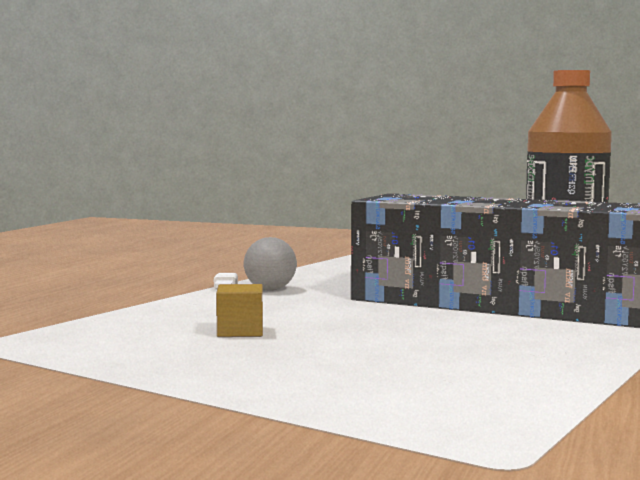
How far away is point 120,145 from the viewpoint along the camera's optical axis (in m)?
4.12

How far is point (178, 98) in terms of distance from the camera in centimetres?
407.9

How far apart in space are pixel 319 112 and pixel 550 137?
335.3 cm

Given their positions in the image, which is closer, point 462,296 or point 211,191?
point 462,296

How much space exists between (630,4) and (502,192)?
38.49 inches

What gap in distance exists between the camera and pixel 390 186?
4097 millimetres

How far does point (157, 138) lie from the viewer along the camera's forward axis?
13.472ft

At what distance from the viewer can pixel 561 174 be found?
751 mm

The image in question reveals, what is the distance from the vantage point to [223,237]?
991 mm

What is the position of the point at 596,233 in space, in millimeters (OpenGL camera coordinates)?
(172, 4, -567)

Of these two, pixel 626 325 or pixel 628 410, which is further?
pixel 626 325

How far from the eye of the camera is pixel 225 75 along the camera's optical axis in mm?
4058

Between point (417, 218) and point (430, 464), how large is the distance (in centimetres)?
29.3

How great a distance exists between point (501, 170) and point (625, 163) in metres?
0.55

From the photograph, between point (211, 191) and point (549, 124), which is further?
point (211, 191)

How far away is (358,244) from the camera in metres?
0.64

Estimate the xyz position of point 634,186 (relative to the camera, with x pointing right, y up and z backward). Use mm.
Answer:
(1403, 239, -4058)
